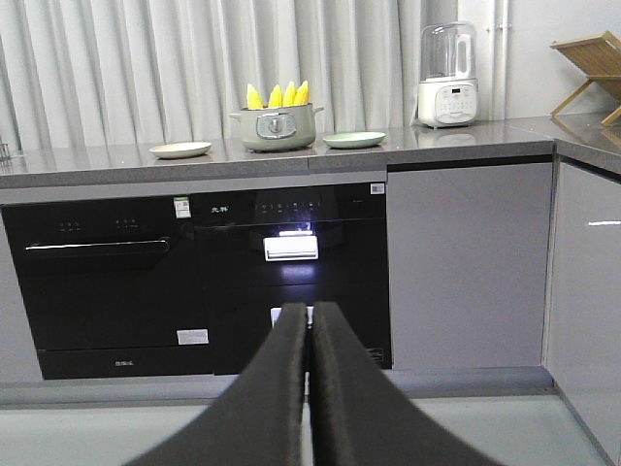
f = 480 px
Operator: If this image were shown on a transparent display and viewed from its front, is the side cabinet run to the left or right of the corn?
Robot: right
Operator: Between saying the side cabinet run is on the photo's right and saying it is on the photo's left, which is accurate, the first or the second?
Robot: the first
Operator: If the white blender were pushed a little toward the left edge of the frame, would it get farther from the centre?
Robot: no
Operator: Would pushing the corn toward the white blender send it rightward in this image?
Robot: yes
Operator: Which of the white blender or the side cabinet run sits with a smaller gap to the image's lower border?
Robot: the side cabinet run
